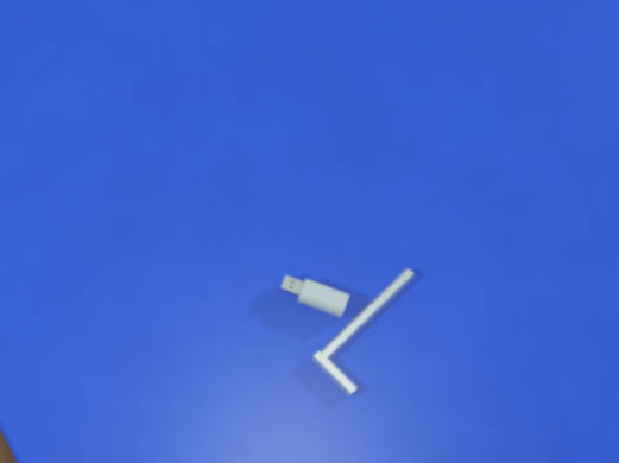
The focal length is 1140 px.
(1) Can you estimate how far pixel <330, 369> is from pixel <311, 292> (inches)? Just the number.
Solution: 1.8
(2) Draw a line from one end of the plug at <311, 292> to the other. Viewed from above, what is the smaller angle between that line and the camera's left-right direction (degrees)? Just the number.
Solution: 20
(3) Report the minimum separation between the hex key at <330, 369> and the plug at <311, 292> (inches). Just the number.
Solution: 0.2
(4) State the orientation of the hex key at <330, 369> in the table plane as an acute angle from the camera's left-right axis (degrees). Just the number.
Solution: 45
